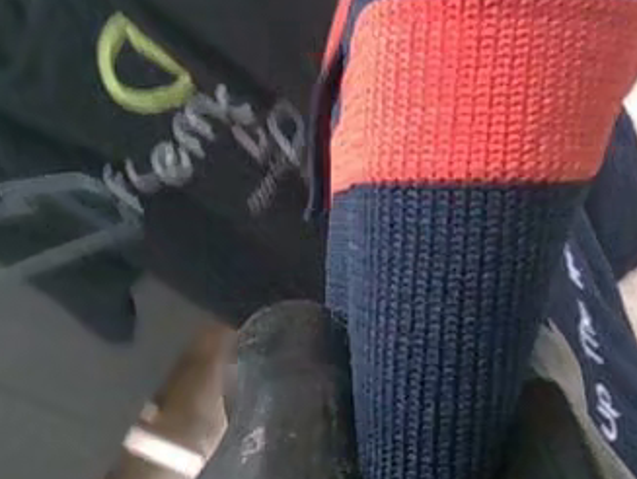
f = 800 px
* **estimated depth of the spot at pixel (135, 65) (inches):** 19.6
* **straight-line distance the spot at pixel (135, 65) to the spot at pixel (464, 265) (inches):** 18.5
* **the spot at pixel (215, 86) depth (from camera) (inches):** 19.8
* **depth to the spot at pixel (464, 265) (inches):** 2.3
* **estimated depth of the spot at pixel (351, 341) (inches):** 2.5
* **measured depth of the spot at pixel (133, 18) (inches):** 18.8
